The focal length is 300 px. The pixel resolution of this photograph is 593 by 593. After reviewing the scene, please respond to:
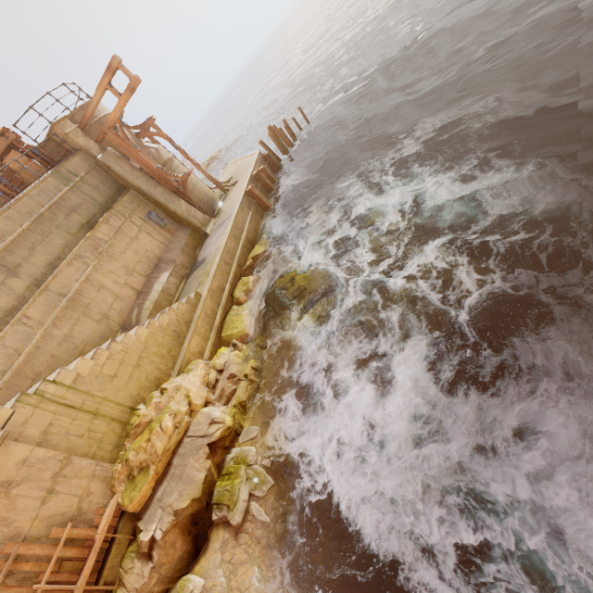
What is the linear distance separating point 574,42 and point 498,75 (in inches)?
75.7

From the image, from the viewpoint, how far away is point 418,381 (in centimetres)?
570

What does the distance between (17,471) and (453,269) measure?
9.35m

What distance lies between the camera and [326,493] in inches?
220

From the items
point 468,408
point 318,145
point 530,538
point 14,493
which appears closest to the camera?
point 530,538

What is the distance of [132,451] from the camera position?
266 inches

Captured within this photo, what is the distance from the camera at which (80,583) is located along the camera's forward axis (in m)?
5.34

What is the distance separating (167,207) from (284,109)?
26028 millimetres

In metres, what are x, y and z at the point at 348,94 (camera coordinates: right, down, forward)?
(3.57, -13.73, 20.20)

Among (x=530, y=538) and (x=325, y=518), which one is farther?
(x=325, y=518)

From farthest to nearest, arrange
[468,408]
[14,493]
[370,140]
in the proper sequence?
[370,140] → [14,493] → [468,408]

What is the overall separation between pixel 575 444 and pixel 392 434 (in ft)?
8.33

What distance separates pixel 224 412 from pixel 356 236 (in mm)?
6769

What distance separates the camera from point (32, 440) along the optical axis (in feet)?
19.0

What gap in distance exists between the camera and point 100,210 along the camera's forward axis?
464 inches

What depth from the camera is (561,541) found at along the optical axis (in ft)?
11.8

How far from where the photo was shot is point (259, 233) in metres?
14.4

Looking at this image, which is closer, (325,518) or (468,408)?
(468,408)

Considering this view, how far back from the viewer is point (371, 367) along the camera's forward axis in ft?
21.1

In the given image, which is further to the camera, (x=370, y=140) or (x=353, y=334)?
(x=370, y=140)

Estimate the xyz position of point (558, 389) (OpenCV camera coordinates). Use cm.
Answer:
(388, 138, 439)

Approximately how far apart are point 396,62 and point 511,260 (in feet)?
57.2

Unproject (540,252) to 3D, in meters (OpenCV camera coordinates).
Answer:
(4.73, -0.85, 5.74)
